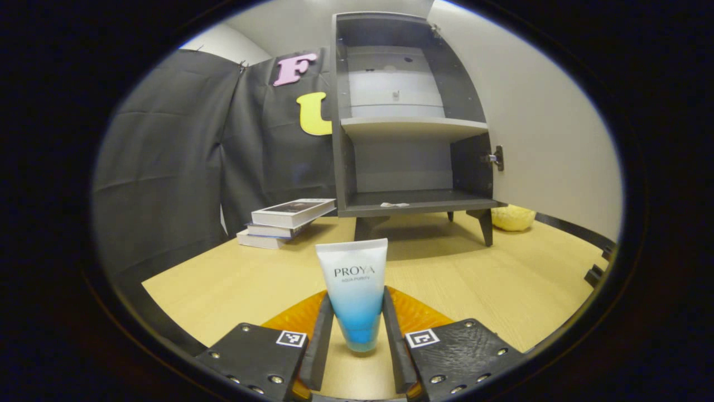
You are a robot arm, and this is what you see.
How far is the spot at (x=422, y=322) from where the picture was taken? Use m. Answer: 0.076 meters
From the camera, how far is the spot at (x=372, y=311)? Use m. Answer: 0.115 meters
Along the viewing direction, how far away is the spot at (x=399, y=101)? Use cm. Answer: 58.5 centimeters
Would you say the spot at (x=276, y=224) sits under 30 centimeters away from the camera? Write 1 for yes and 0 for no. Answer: 0
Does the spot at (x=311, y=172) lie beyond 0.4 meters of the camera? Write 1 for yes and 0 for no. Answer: 1
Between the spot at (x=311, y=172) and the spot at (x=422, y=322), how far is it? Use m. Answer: 0.889 meters
